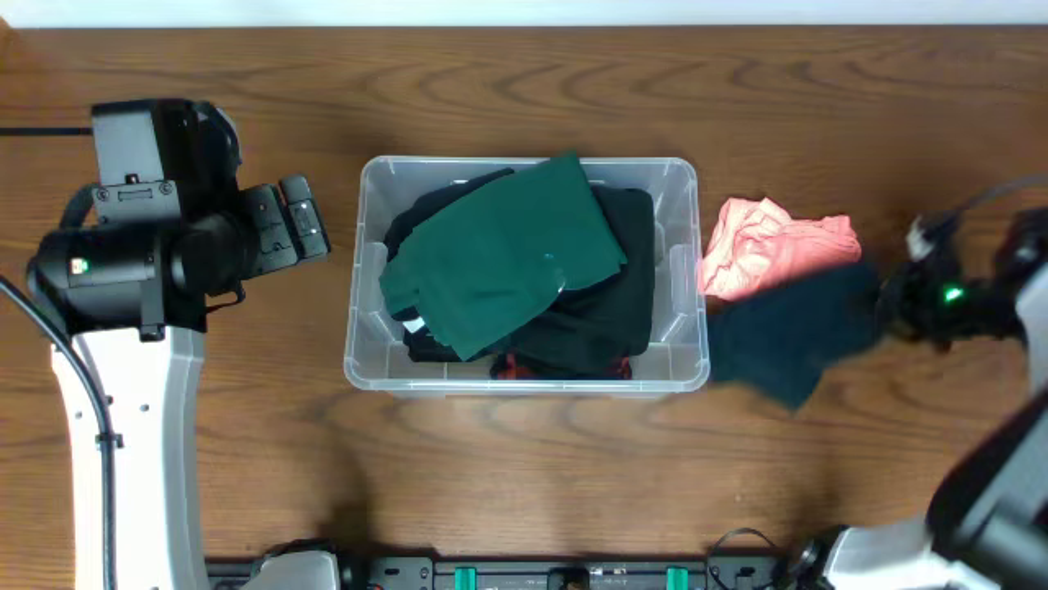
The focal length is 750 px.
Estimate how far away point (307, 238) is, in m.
0.594
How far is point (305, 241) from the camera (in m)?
0.595
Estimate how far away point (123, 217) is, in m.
0.445
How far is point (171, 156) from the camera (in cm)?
45.6
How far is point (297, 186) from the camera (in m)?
0.593
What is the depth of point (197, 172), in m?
0.473
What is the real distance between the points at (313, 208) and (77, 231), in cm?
20.3
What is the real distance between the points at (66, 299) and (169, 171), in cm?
10.1
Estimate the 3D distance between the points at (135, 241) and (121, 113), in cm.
9.0
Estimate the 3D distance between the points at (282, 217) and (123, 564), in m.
0.277
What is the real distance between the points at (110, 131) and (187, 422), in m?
0.175
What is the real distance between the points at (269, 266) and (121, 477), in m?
0.230
